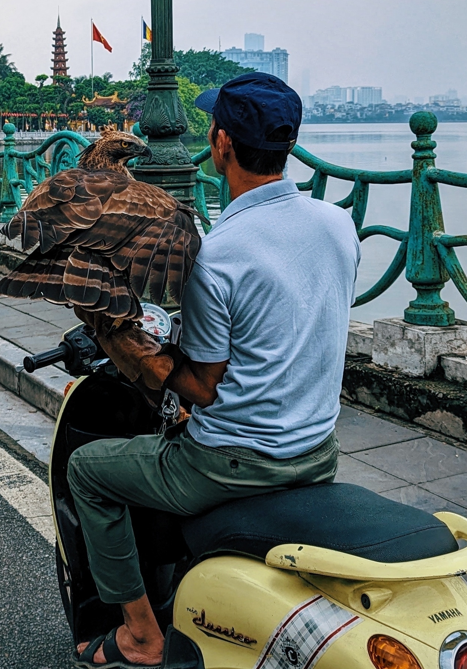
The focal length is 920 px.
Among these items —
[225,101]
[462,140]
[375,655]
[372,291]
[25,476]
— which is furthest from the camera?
[462,140]

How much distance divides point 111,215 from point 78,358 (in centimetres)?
66

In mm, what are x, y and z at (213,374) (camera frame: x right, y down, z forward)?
(-43, 86, 2005)

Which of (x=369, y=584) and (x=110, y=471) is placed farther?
(x=110, y=471)

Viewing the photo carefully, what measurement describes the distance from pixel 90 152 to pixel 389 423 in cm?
280

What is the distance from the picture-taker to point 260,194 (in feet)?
6.62

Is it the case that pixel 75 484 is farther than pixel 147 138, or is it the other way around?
pixel 147 138

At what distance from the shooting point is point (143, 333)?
84.4 inches

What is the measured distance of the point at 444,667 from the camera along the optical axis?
164cm

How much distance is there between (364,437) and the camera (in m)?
4.49

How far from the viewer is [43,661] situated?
2938 millimetres

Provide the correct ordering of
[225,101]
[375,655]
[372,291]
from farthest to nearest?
[372,291], [225,101], [375,655]

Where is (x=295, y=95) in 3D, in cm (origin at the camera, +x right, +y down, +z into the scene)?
(14, -53, 202)

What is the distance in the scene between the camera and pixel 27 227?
183 cm

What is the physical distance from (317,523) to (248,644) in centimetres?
29

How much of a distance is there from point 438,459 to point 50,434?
81.3 inches

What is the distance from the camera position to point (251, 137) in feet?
6.46

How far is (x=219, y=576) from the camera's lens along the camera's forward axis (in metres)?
1.92

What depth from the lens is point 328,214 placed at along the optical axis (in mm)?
2042

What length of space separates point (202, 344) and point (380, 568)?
0.59 meters

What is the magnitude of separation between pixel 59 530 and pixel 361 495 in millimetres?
997

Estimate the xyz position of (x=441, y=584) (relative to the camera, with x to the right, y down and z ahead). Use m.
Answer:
(0.39, 0.47, 1.78)
